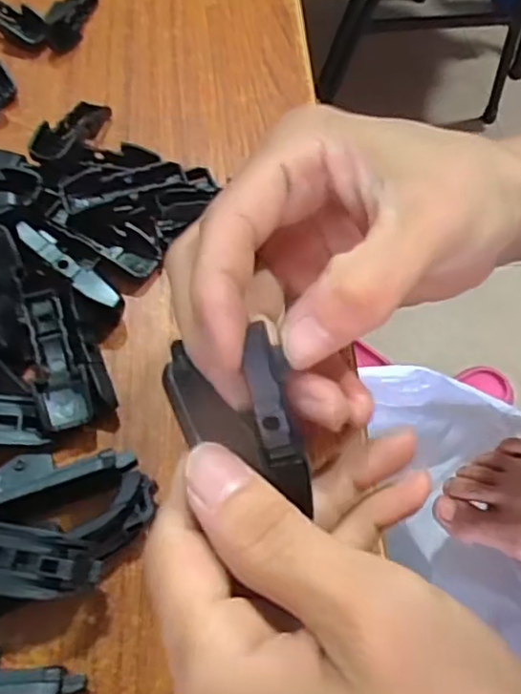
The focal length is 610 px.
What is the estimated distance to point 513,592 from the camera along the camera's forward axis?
18.56 inches

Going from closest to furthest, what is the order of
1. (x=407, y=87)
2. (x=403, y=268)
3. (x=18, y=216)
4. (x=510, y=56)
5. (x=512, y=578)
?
(x=403, y=268)
(x=18, y=216)
(x=512, y=578)
(x=510, y=56)
(x=407, y=87)

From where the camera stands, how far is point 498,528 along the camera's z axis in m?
0.41

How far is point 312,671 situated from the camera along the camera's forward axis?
119 mm

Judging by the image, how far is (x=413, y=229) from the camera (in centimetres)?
15.2

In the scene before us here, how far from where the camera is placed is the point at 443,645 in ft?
0.38

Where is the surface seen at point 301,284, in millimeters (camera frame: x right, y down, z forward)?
(13, -19, 188)

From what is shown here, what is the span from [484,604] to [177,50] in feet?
1.44

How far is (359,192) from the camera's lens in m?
0.17

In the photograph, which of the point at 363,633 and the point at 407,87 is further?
the point at 407,87

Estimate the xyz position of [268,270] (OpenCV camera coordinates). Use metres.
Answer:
(0.002, -0.023, 0.186)

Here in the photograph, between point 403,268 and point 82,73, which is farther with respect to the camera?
point 82,73

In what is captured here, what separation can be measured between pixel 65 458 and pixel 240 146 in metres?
0.16

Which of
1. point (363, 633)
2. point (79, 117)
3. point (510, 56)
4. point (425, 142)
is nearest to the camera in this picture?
point (363, 633)

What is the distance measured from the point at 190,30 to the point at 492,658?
0.31 metres

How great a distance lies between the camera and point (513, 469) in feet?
1.39

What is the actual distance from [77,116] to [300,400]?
0.19m

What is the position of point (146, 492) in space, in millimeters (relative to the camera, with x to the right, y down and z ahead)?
(-37, 47, 204)

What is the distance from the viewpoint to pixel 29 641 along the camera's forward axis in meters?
0.20

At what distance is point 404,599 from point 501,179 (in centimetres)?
11.6

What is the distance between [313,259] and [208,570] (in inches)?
3.77

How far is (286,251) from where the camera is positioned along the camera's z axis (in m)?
0.19

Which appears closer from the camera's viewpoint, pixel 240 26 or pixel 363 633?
pixel 363 633
